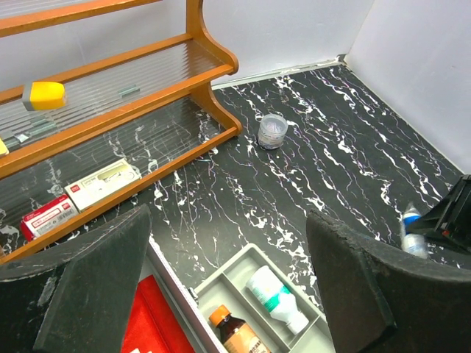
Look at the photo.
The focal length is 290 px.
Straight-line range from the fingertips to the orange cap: 301 mm.
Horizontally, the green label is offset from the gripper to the right.
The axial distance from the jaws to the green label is 47 mm.
